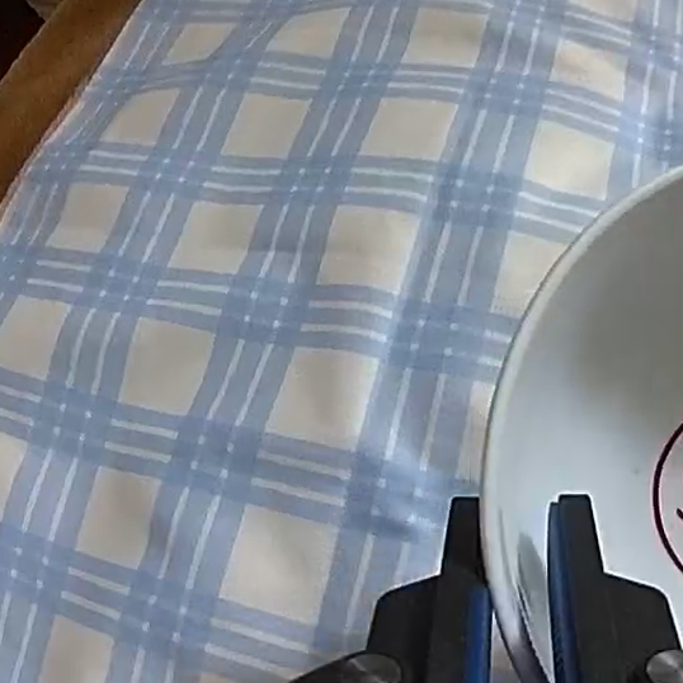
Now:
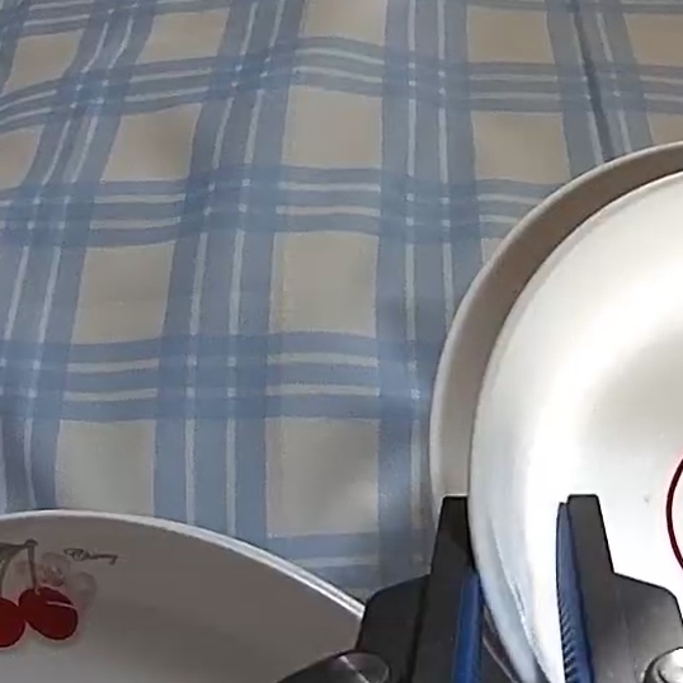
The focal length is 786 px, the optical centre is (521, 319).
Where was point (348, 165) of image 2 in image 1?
out of view
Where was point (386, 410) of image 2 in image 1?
out of view
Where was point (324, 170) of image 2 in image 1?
out of view
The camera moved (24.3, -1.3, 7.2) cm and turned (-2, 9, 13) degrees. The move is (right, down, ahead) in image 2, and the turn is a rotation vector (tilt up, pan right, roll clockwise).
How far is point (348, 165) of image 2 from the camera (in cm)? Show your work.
Match in image 1: out of view, so can't triangulate
Depth by eye ≈ 21.7 cm
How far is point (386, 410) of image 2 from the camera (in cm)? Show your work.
Match in image 1: out of view, so can't triangulate
Depth by eye ≈ 19.1 cm
